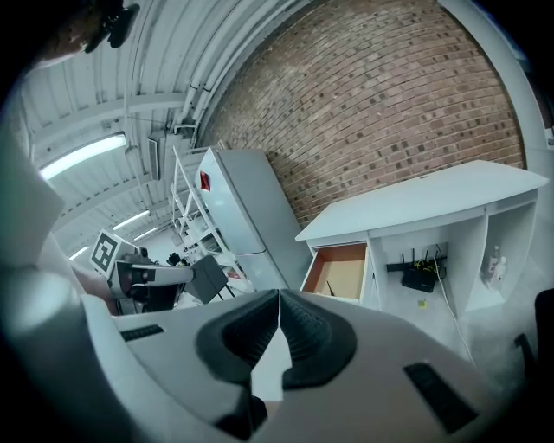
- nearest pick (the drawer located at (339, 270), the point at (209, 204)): The drawer located at (339, 270)
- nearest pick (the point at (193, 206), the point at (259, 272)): The point at (259, 272)
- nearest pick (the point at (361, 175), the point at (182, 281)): The point at (182, 281)
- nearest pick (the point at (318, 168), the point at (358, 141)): The point at (358, 141)
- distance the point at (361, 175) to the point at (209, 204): 1323 mm
